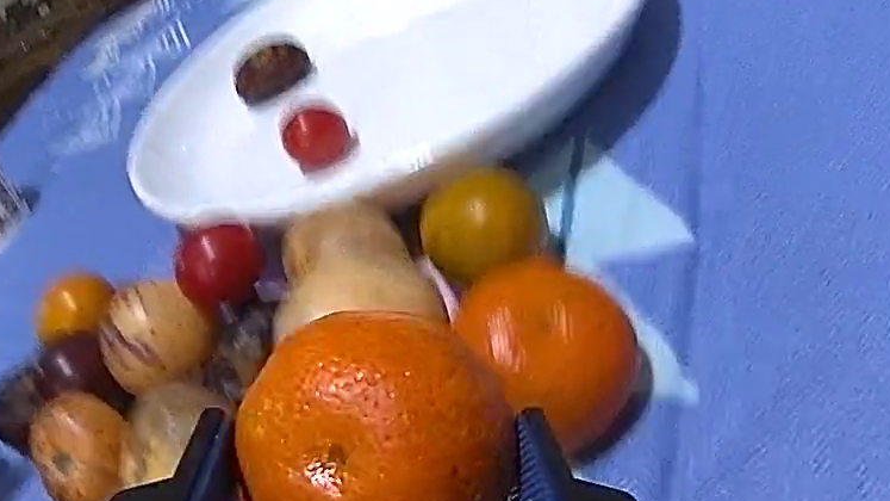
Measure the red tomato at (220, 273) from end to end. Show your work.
True size ≈ 2.5 cm
Opposite edges: (212, 226), (226, 303)
Size in the image = √((226 − 212)² + (303 − 226)²) = 78 px
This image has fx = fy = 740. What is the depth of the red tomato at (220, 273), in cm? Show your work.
Distance = focal length × true size / size in the image = 740 × 2.5 / 78 = 23.7 cm
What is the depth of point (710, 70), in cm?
24.8
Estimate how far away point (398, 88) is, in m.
0.33
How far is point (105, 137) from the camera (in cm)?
49.8
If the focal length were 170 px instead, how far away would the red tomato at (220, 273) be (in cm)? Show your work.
Distance = focal length × true size / size in the image = 170 × 2.5 / 78 = 5.4 cm
